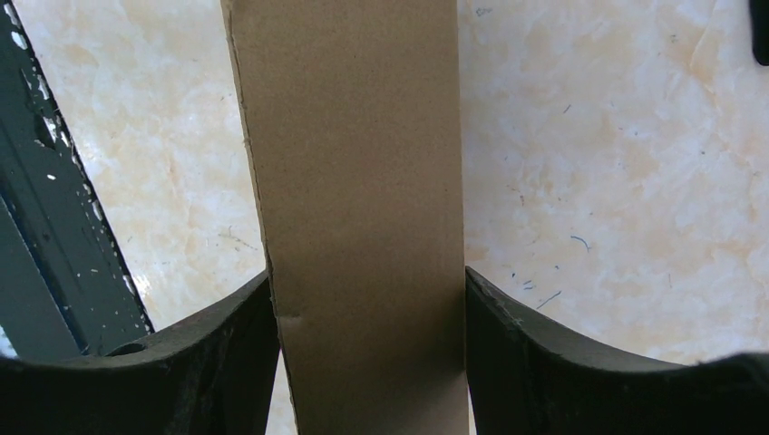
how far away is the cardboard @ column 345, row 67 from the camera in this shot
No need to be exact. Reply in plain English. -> The cardboard @ column 345, row 67 sits about 9 centimetres away.
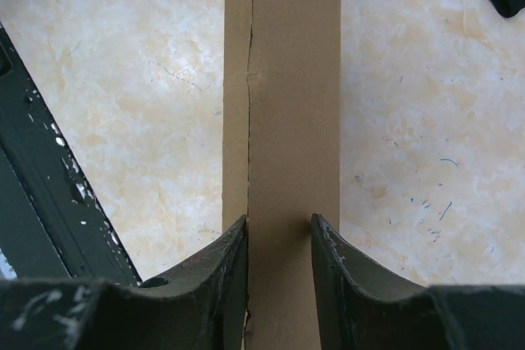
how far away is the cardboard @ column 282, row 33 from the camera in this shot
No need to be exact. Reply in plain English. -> The cardboard @ column 282, row 33 sits about 14 centimetres away.
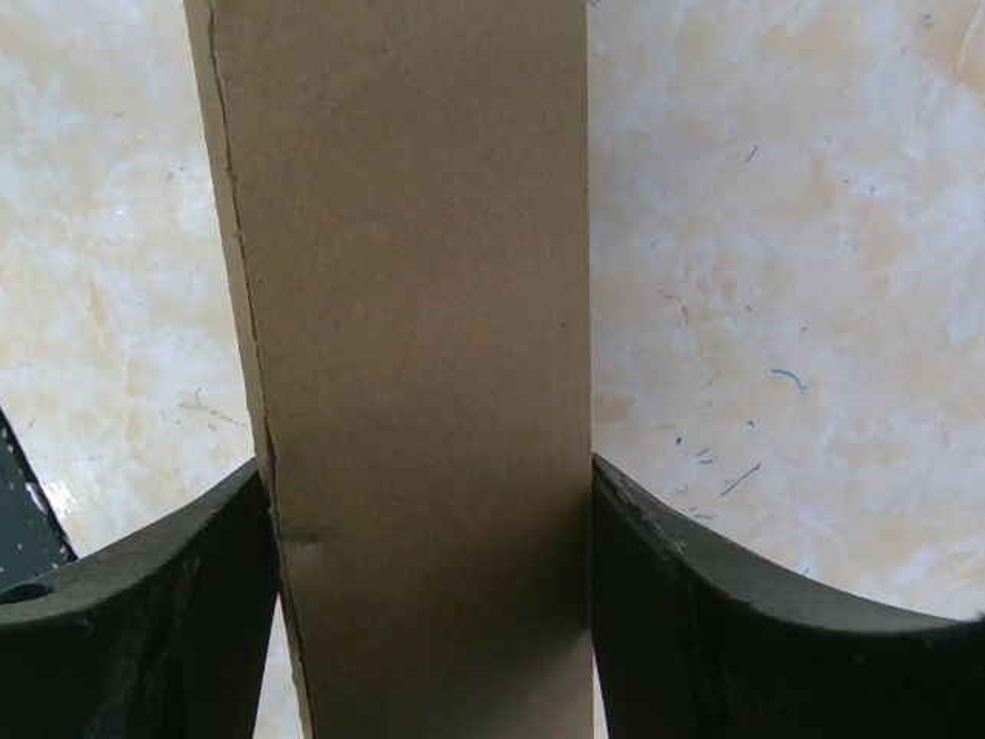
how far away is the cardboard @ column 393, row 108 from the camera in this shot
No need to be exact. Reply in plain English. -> The cardboard @ column 393, row 108 sits about 10 centimetres away.
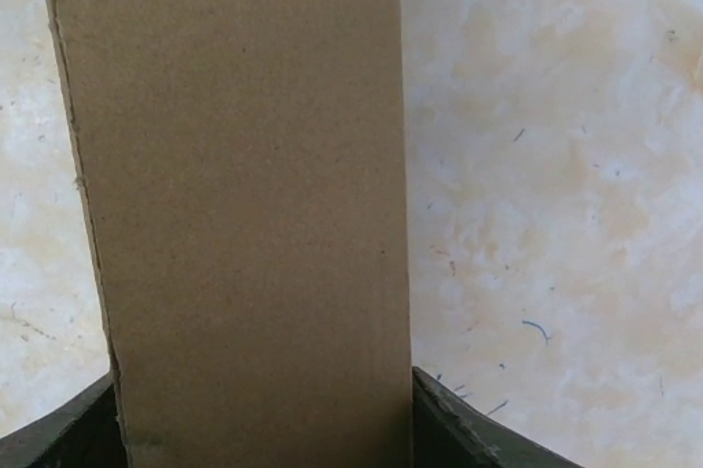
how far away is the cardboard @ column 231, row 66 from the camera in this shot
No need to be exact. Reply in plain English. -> The cardboard @ column 231, row 66 sits about 9 centimetres away.
